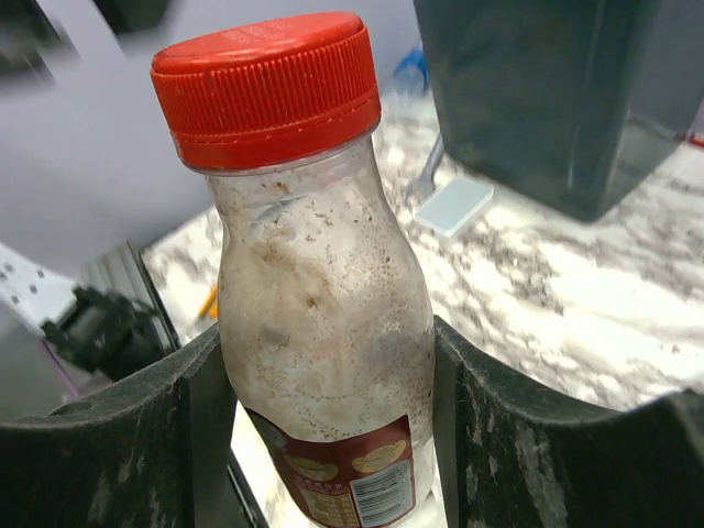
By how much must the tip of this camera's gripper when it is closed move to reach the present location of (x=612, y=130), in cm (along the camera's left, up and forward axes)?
(-26.0, 15.5, 27.3)

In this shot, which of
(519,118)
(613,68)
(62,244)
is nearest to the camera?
(613,68)

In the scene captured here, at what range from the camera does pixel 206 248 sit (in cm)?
70.8

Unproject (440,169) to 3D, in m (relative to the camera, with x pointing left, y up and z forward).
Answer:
(-0.134, 0.153, 0.676)

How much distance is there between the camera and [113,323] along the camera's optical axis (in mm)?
483

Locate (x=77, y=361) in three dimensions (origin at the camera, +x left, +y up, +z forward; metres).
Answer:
(0.303, -0.103, 0.465)

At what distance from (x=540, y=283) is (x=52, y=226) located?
738 millimetres

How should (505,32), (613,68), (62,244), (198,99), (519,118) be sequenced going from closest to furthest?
(198,99) → (613,68) → (505,32) → (519,118) → (62,244)

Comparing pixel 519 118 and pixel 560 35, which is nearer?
pixel 560 35

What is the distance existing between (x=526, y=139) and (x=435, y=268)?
0.191 meters

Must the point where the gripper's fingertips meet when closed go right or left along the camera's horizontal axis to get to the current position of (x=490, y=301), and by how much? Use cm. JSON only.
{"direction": "right", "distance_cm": 16.4}

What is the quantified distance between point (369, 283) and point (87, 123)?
0.709 meters

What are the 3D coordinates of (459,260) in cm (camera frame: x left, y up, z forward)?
(-13.4, 0.9, 55.8)

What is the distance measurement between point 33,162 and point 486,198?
2.156 feet

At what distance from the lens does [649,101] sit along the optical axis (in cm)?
42.2

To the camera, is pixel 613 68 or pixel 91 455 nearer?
pixel 91 455

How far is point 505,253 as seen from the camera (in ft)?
1.789

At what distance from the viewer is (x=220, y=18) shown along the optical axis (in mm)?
657

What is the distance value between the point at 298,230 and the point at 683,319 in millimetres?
497

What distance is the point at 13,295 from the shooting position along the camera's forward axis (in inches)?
17.08

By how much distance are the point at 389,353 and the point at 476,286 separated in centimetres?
44.4

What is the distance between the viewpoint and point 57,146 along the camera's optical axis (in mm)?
633

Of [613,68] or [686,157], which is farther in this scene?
[686,157]

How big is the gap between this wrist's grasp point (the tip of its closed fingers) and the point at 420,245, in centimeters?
45.3

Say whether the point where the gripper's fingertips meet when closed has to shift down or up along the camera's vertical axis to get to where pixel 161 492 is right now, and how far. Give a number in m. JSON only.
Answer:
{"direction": "down", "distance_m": 0.030}

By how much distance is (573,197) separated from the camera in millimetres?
519

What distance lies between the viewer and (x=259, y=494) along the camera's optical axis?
438 millimetres
